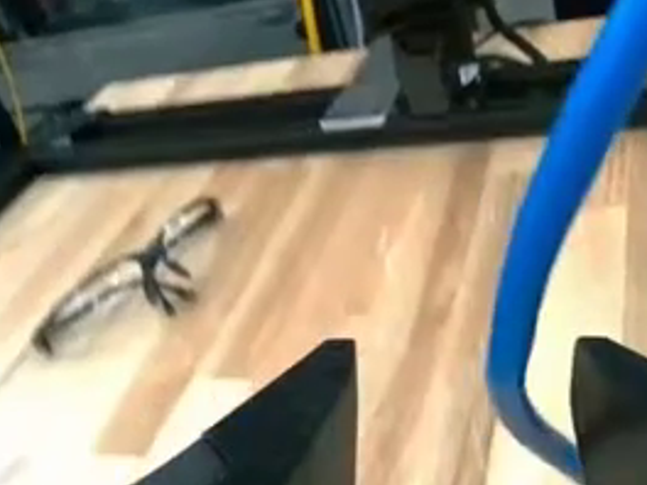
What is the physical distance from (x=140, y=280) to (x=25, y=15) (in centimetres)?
364.5

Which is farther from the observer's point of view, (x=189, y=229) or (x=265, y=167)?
(x=265, y=167)

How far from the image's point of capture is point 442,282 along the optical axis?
1.403 ft

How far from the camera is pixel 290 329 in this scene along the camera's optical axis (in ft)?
1.42

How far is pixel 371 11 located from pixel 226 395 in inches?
9.90

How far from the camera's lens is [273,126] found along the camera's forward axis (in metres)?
0.61

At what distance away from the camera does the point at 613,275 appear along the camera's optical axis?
393 millimetres

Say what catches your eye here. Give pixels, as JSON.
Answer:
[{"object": "blue strand", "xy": [513, 390]}]

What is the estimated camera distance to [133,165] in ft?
2.14

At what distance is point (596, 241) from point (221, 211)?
0.836ft

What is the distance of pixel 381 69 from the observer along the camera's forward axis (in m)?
0.62

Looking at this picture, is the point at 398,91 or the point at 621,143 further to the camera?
the point at 398,91

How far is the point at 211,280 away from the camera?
49.3 centimetres

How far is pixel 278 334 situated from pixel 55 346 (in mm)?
146

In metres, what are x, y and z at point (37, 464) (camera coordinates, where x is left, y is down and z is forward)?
(0.142, 0.111, 0.406)

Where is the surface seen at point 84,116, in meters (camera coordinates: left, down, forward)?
(0.213, -0.113, 0.726)

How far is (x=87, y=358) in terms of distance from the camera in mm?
465

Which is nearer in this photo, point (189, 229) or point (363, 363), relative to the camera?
point (363, 363)
